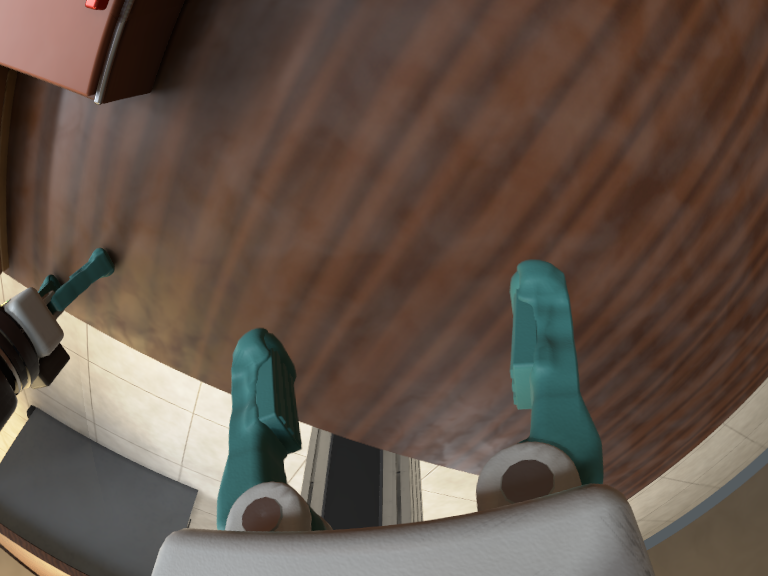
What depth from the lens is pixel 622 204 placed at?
25.2 centimetres

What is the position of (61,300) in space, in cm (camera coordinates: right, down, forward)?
(-24.1, 0.9, 22.3)

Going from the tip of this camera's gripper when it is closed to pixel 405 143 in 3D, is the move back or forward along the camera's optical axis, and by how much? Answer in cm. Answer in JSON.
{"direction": "forward", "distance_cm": 11.3}

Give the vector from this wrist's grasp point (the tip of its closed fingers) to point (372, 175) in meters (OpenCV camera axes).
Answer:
(-0.011, -0.084, 0.124)

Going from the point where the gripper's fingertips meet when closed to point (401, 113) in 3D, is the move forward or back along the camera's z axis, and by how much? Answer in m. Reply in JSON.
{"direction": "forward", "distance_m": 0.103}

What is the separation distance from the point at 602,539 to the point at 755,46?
0.379m

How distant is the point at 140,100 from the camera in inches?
8.40

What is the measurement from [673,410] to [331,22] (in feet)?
1.772

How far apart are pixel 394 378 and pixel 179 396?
63.83 inches

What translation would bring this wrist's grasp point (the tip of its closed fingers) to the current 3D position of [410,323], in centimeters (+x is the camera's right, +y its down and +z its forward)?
(1.8, 1.7, 18.7)

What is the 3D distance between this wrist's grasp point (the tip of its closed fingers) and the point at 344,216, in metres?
0.155

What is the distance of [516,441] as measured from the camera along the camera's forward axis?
0.396 meters

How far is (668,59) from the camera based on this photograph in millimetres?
191

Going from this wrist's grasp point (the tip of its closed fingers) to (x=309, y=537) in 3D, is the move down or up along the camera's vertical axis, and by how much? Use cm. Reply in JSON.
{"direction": "down", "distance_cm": 2.3}

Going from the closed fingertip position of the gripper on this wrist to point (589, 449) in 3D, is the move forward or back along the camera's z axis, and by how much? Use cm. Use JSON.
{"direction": "back", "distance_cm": 6.3}

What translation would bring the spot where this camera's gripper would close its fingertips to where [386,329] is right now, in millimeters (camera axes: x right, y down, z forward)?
(-1, 22, 190)

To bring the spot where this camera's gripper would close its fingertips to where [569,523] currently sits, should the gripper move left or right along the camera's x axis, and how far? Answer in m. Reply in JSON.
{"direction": "right", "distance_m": 0.018}

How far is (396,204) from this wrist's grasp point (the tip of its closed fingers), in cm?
15.1

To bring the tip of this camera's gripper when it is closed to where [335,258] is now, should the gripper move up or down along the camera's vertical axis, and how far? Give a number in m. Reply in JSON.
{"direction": "up", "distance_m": 0.032}

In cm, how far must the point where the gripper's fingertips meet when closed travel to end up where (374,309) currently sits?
18.0
